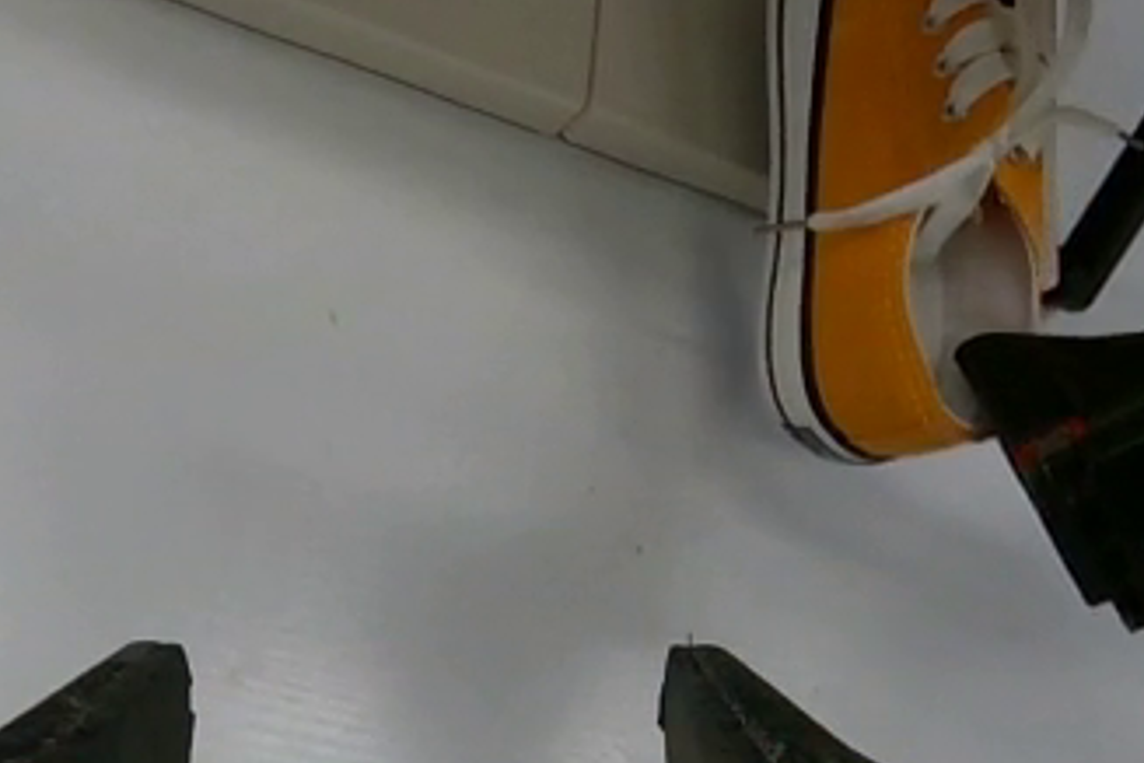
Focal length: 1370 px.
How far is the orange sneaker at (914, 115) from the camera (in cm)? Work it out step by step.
Actual span ≈ 8.8 cm
Opposite edges: (770, 114), (1053, 117)
Span in the image = √((1053 − 770)² + (117 − 114)²) = 283 px
Distance from the camera = focal length × actual span / span in the image = 1370 × 8.8 / 283 = 42.6 cm
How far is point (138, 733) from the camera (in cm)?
12.9
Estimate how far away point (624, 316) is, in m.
0.503
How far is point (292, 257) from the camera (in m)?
0.450
